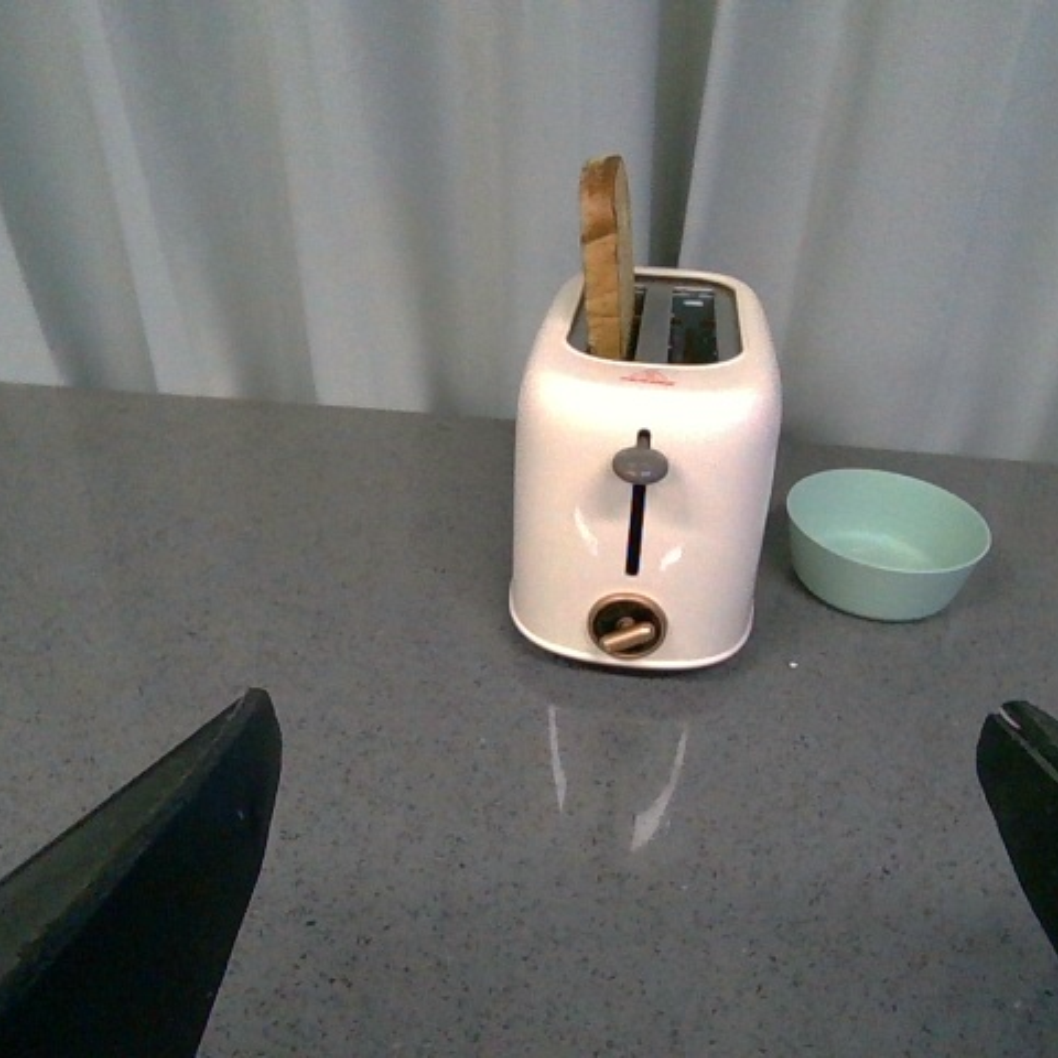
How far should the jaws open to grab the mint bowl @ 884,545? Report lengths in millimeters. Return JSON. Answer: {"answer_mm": 116}
